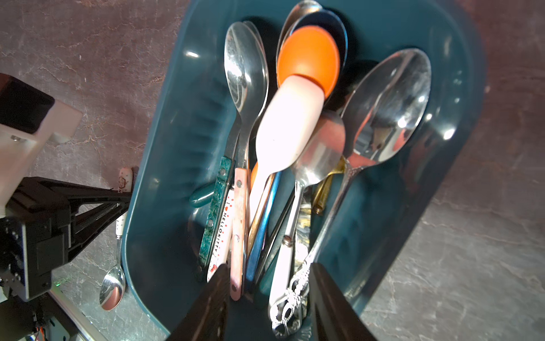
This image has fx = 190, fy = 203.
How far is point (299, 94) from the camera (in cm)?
12.5
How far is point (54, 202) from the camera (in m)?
0.152
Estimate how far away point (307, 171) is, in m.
0.131
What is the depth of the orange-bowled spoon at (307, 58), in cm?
12.3
